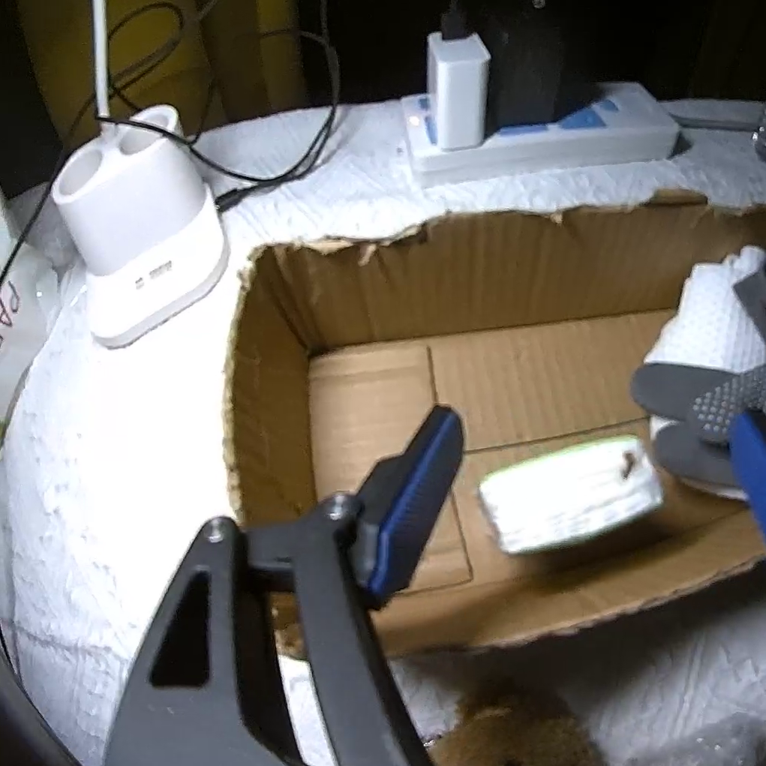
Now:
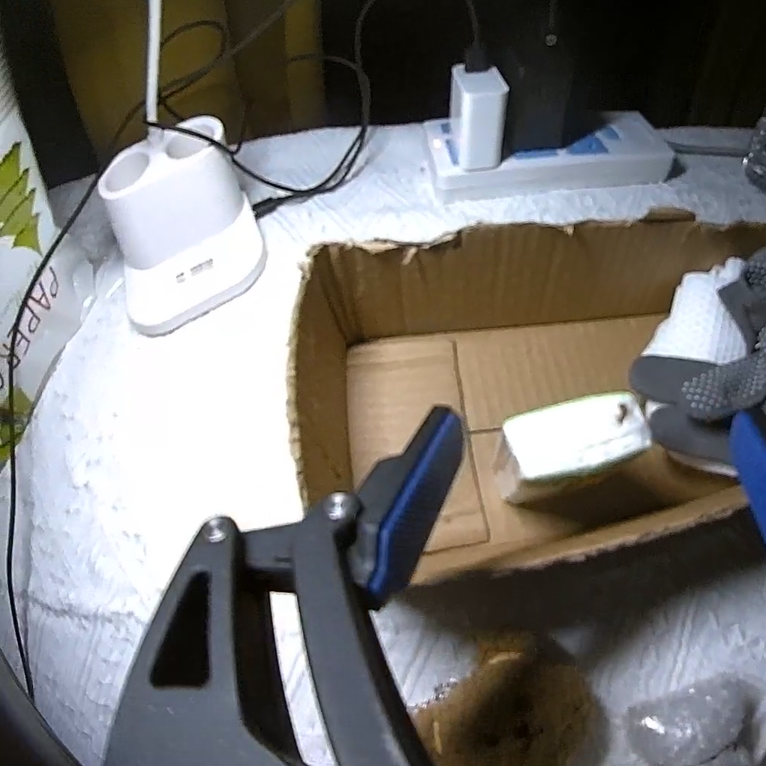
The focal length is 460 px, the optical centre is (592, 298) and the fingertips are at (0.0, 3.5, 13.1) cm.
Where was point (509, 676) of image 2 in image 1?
[496, 735]
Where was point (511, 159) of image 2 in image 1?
[496, 136]
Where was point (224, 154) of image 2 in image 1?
[180, 146]
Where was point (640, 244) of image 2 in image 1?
[642, 231]
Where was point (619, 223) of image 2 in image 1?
[618, 208]
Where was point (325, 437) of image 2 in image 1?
[280, 470]
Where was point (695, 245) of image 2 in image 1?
[707, 232]
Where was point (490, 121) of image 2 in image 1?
[470, 93]
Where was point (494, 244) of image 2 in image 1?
[468, 236]
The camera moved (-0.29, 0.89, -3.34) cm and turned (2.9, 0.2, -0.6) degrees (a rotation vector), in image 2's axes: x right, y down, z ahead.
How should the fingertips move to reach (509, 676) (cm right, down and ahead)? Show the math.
Match in image 1: (496, 735)
Lens distortion: too large to triangulate
Depth by eye ≈ 11.8 cm
Right of the camera ≈ -2.9 cm
Down from the camera ≈ 13.2 cm
Offset = (right, down, depth) - fingertips = (-2.9, 13.2, 11.8) - (0.0, 3.5, 13.1) = (-2.9, 9.7, -1.3) cm
Would the fingertips close on that exact spot? no
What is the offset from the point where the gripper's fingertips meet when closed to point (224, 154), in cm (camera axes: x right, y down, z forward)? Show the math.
Match in image 1: (180, 146)
Lens distortion: too large to triangulate
Depth by eye ≈ 19.8 cm
Right of the camera ≈ -21.8 cm
Down from the camera ≈ -8.5 cm
Offset = (right, down, depth) - fingertips = (-21.8, -8.5, 19.8) - (0.0, 3.5, 13.1) = (-21.8, -12.0, 6.7) cm
Would the fingertips close on that exact spot? no
